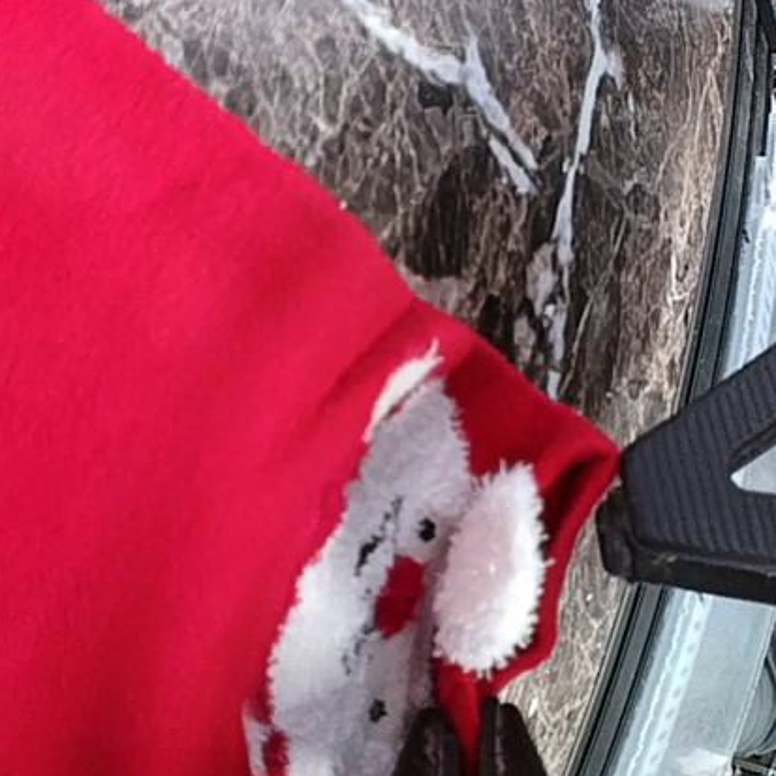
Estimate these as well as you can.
Do I correct left or right to get aligned with the red fabric at (x=138, y=335)?
left
how far up or down should you move the gripper, in its own frame, to line up on the red fabric at (x=138, y=335)? Report lengths in centimeters. Leave out the unit. Use signs: + is up.
6.6
Find the distance between the red fabric at (x=138, y=335) and the camera. Report lengths in centimeters. Leave out the unit.
5.6
